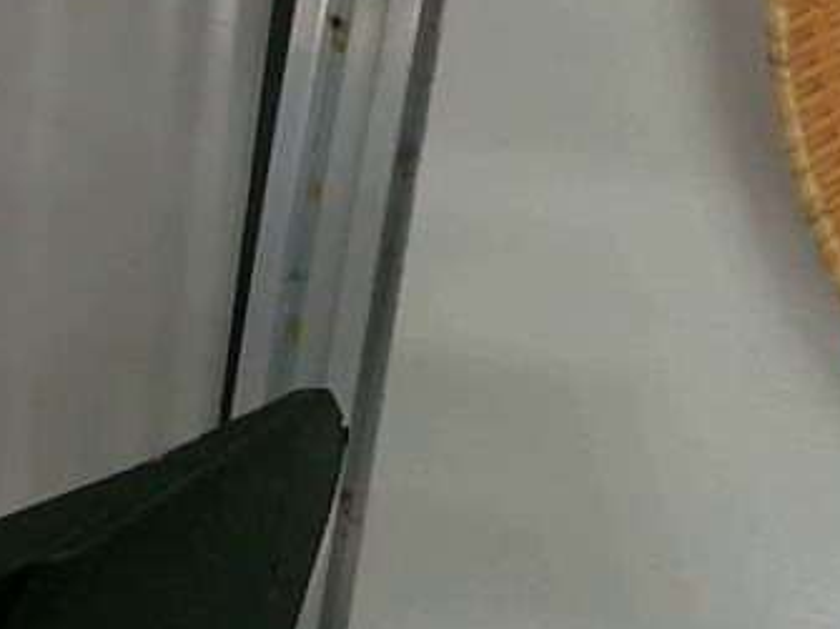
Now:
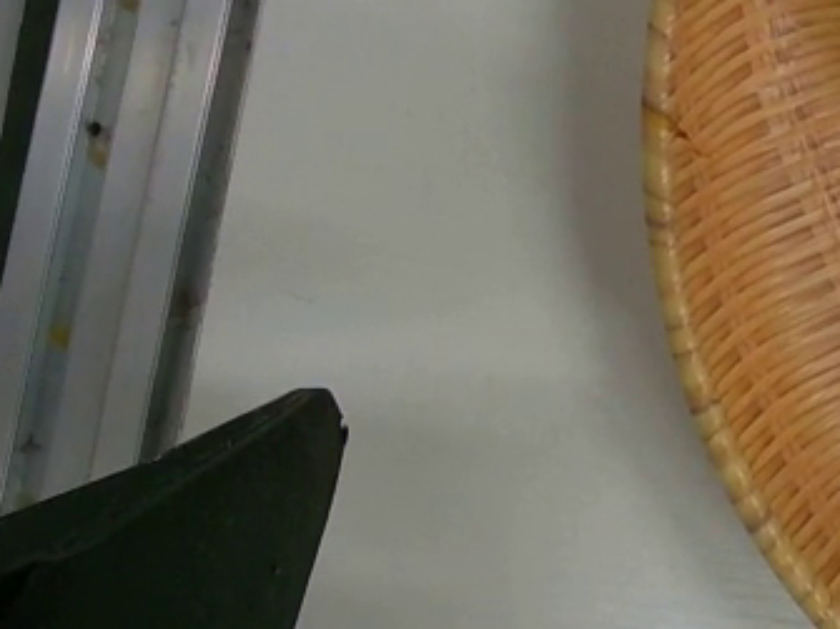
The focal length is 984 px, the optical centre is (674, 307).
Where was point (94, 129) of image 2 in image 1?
[335, 22]
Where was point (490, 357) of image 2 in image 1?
[645, 189]
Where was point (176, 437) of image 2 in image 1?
[403, 254]
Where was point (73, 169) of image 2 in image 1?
[322, 54]
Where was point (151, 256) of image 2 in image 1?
[382, 116]
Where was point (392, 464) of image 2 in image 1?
[568, 278]
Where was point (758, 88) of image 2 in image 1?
out of view
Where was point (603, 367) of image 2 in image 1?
[740, 198]
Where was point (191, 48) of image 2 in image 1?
out of view
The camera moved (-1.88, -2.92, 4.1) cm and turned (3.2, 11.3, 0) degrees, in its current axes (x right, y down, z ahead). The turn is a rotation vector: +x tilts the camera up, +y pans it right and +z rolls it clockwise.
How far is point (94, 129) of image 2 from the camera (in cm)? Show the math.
Match in image 1: (335, 22)
Lens distortion: small
Without the rotation = (335, 22) rotated by (-3.2, -11.3, 0) degrees = (106, 57)
Disparity in y = 57 − 129 = -72 px
Pixels from centre = 57 − 307 = -250 px
Depth = (focal length × move down − pixels from centre × move ahead) ÷ disparity = (984 × (-2.92) − (-250) × 4.1) ÷ (-72) = (-2873.28 − (-1025)) ÷ (-72) = -1848.28 ÷ (-72) = 25.7 cm
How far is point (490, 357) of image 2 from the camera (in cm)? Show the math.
Match in image 1: (645, 189)
Lens distortion: small
Without the rotation = (645, 189) rotated by (-3.2, -11.3, 0) degrees = (448, 242)
Disparity in y = 242 − 357 = -115 px
Pixels from centre = 242 − 307 = -65 px
Depth = (focal length × move down − pixels from centre × move ahead) ÷ disparity = (984 × (-2.92) − (-65) × 4.1) ÷ (-115) = (-2873.28 − (-266.5)) ÷ (-115) = -2606.78 ÷ (-115) = 22.7 cm
